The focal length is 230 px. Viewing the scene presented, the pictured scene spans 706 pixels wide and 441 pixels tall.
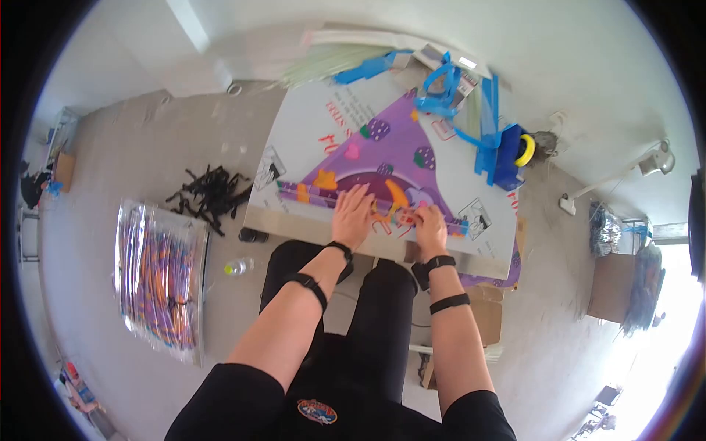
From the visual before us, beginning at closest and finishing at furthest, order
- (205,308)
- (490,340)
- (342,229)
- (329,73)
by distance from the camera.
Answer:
(342,229), (329,73), (205,308), (490,340)

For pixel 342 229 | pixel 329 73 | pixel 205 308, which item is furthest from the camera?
pixel 205 308

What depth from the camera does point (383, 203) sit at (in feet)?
1.83

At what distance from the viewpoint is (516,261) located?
3.022 ft

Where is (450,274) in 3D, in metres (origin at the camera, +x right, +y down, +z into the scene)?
(0.187, 0.102, 0.438)

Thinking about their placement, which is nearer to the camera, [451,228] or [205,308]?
[451,228]

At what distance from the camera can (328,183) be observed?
0.55 m

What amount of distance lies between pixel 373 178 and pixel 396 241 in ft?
0.60

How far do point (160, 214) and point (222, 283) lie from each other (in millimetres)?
457

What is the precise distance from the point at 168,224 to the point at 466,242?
117.1 cm

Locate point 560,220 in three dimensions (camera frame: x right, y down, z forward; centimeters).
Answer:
(136.9, -3.6, 110.2)

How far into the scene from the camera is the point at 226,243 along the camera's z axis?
0.91m

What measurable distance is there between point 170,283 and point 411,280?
1.00m

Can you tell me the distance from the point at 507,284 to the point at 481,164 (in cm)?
68.8

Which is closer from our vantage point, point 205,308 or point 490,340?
point 205,308

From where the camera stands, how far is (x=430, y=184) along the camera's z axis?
58.4 centimetres

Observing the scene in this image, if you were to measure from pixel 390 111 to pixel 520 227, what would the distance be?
87.9cm

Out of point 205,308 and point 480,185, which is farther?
point 205,308

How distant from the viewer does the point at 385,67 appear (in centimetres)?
58.7

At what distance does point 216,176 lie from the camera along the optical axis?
0.87 metres

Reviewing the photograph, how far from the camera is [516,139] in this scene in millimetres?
531

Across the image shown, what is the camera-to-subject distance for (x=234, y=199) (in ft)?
3.06

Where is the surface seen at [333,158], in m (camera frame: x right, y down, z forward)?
(-0.069, -0.171, 0.554)
